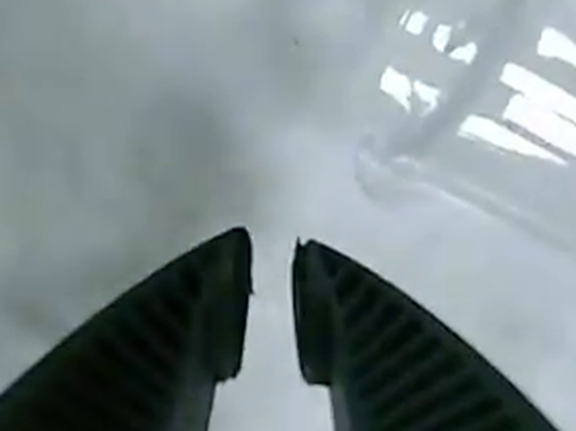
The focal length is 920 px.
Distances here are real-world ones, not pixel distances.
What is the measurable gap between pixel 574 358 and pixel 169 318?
7.1cm

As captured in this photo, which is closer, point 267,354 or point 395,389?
point 395,389

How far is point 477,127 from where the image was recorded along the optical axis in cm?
14.0

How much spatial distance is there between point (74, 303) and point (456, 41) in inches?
2.70

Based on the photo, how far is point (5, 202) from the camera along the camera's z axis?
0.426ft

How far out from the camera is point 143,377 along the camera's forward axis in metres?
0.107

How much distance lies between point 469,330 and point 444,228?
1.7 centimetres

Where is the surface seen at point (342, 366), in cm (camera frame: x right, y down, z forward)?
(0.7, 1.8, 11.1)

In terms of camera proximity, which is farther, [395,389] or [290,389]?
[290,389]

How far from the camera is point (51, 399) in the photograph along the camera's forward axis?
102 mm

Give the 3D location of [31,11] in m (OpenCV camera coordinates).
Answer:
(-0.035, -0.028, 0.126)

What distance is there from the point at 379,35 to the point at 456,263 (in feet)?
0.124

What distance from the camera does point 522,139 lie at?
142mm

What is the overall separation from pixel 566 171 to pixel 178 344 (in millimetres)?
70

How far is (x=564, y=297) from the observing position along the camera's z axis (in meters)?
0.148

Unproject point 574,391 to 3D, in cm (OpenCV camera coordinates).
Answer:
(4.7, 2.9, 15.1)

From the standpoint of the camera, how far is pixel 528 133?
0.142 m

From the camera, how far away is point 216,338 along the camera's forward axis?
0.121m

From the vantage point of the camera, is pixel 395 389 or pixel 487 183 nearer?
pixel 395 389

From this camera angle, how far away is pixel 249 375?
0.461 feet

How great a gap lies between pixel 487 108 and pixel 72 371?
0.073 m
